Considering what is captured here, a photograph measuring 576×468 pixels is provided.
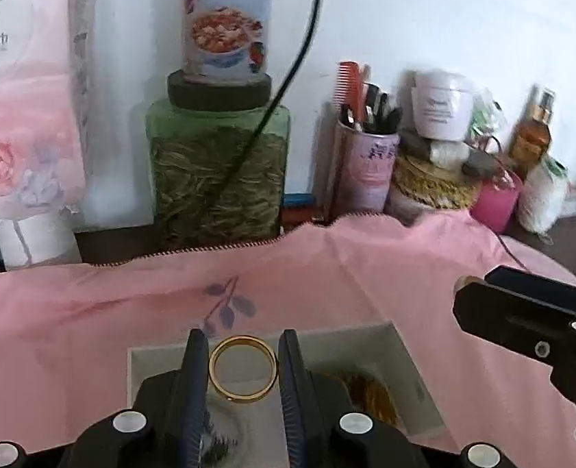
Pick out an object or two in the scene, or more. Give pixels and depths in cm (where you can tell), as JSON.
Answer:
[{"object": "pink cloth", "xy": [3, 374], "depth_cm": 24.9}, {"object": "tin can", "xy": [229, 7], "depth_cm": 25.3}, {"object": "tissue pack", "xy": [3, 45], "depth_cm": 20.5}, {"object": "pen cup", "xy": [362, 172], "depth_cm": 40.8}, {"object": "gold ring", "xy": [242, 365]}, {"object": "green jar", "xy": [218, 172], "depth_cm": 32.4}]

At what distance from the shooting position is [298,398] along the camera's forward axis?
0.09 m

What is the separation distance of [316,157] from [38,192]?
11.49 inches

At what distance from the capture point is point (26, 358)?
10.43 inches

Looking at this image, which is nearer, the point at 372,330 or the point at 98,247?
the point at 372,330

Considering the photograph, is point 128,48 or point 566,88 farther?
point 566,88

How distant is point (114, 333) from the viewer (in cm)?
29.4

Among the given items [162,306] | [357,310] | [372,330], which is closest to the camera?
[372,330]

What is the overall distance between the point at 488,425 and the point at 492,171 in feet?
0.85

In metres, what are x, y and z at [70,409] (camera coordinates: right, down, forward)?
(-0.146, 0.121, 0.242)

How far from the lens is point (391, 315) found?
35.7cm

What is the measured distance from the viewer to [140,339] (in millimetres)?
300

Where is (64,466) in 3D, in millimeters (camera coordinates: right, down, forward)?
(-43, 46, 65)

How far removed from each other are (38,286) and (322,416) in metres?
0.29

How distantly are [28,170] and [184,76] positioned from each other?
0.14 metres

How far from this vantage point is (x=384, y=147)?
39.3 cm

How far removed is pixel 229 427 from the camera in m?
0.25

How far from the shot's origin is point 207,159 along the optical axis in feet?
1.04
